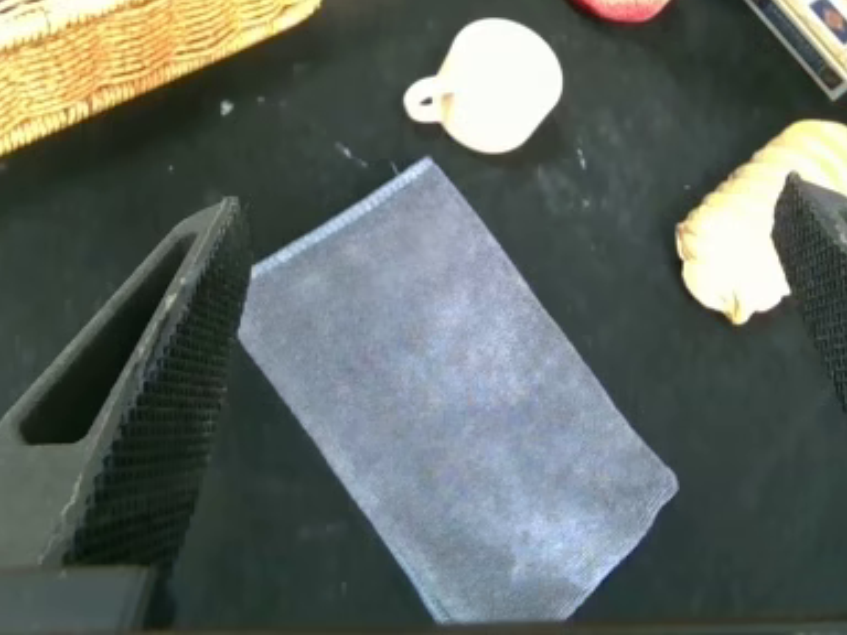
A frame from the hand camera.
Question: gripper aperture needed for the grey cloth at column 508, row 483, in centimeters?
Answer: About 11.1 cm

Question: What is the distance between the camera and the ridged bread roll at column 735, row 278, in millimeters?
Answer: About 341 mm

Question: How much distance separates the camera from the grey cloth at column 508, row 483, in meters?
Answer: About 0.278 m

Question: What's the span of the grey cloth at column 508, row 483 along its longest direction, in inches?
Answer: About 7.0 in

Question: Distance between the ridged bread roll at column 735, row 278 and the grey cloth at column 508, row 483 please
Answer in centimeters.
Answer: About 15.0 cm

